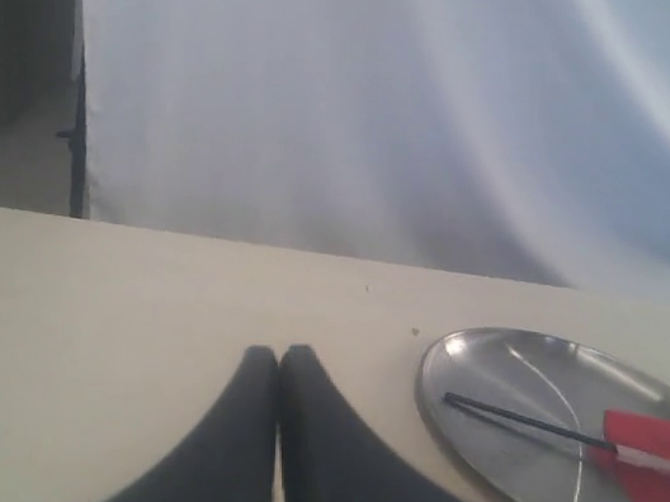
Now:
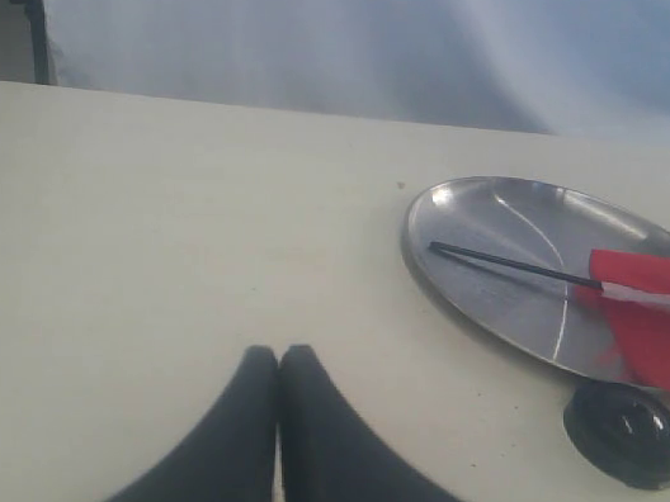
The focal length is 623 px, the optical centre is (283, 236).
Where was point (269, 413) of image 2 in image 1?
on the gripper
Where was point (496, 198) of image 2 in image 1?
[510, 350]
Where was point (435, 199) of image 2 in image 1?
[449, 348]
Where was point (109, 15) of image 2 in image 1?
[146, 152]
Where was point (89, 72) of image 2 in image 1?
[121, 201]
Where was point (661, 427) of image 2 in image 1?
out of view
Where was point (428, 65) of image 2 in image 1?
[442, 210]
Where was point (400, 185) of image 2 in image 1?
[414, 331]
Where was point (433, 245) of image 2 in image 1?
[447, 396]
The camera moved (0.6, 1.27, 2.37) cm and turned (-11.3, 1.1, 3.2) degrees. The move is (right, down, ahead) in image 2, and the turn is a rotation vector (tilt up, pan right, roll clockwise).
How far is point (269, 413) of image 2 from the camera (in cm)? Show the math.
Same point in image 1: it moves with the camera, so can't triangulate
Estimated depth: about 9.1 cm
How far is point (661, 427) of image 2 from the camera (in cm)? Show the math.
Same point in image 1: out of view, so can't triangulate
Estimated depth: about 35.7 cm
